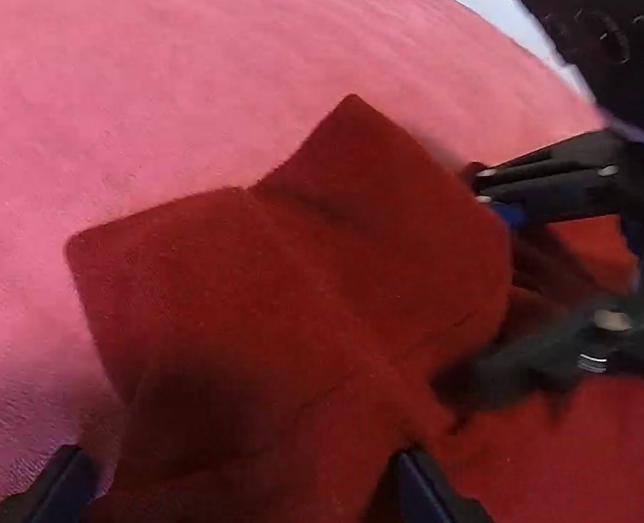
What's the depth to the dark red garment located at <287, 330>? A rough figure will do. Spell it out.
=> one hundred thirty millimetres
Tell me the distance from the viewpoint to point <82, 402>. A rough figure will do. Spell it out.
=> one hundred twenty-two millimetres
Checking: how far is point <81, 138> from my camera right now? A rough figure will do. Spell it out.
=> one hundred eighty-five millimetres
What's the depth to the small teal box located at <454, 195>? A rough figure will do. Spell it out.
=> not in this picture
